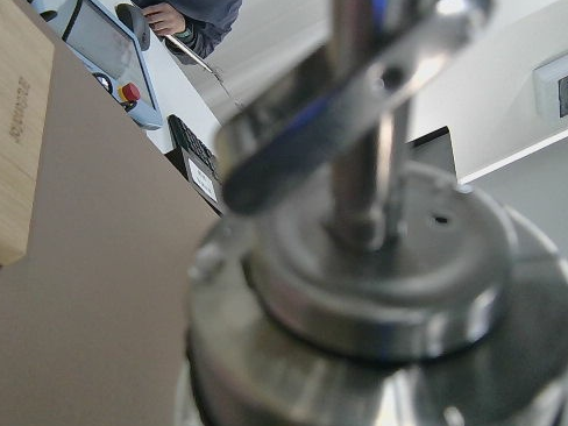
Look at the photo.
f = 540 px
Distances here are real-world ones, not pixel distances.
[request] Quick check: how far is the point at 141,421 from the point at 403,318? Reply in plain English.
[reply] ~31.8 centimetres
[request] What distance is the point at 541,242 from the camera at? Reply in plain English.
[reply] Maybe 14.7 centimetres.
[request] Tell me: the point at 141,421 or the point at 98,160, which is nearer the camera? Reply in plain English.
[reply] The point at 141,421, I think.
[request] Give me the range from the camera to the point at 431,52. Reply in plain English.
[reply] Somewhere near 10.9 centimetres.
